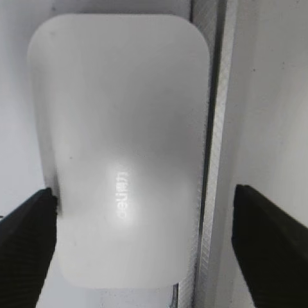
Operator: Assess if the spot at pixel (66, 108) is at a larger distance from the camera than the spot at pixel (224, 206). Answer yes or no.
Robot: no
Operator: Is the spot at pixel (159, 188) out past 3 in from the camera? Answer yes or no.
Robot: yes
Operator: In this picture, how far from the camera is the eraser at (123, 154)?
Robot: 4.8 in
